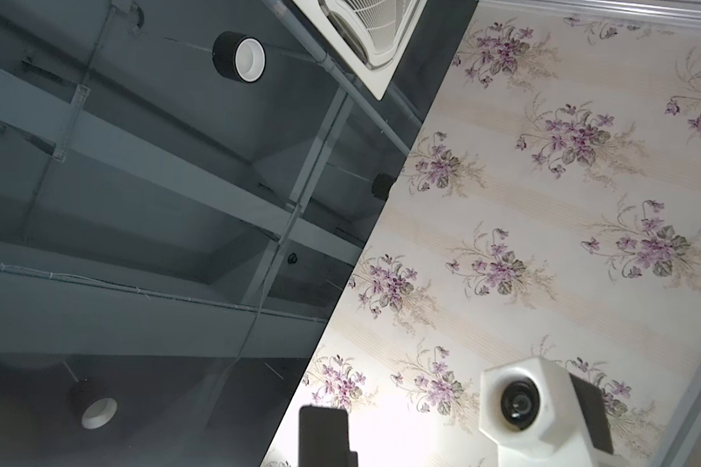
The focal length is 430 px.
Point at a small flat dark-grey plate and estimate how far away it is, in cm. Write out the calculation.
Location: (323, 447)
Opposite edges: (297, 449), (349, 450)
Size in the image = sqrt((349 - 297)**2 + (450 - 449)**2) = 52 px
Actual size ~ 1.3 cm
Depth = focal length * actual size / size in the image = 430 * 1.3 / 52 = 10.8 cm
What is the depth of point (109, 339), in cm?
207.5
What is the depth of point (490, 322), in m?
0.702
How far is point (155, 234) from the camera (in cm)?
234.0
